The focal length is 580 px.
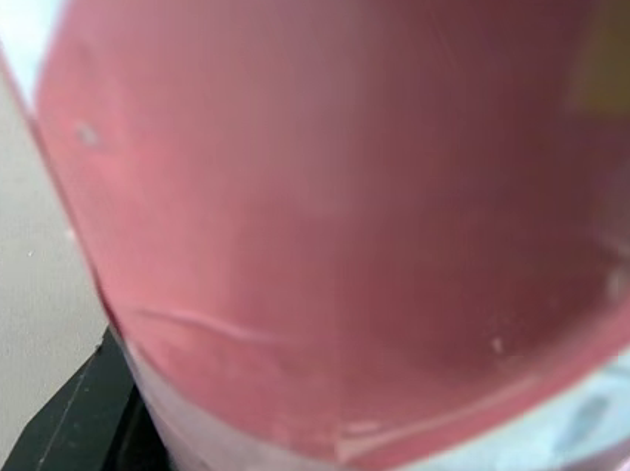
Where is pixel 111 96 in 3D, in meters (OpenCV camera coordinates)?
(-0.021, -0.014, 0.061)

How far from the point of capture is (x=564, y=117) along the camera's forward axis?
53 mm

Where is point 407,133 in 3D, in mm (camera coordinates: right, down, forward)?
(8, -9, 51)

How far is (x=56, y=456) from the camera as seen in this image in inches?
2.47

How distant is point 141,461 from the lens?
0.066 metres

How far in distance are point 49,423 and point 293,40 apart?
0.051 metres

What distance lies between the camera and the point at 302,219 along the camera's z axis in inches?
2.00

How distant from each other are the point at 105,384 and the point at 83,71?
36mm

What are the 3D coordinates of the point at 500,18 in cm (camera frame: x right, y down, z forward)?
(1.7, -2.0, 5.2)

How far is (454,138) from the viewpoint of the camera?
5.1cm

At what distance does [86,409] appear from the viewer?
67mm

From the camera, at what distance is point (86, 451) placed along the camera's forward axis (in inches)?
2.47

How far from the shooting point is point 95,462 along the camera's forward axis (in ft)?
0.201

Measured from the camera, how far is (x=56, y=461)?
2.45 inches

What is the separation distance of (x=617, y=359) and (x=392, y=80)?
3.5 cm

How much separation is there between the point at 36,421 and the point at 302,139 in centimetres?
4.7
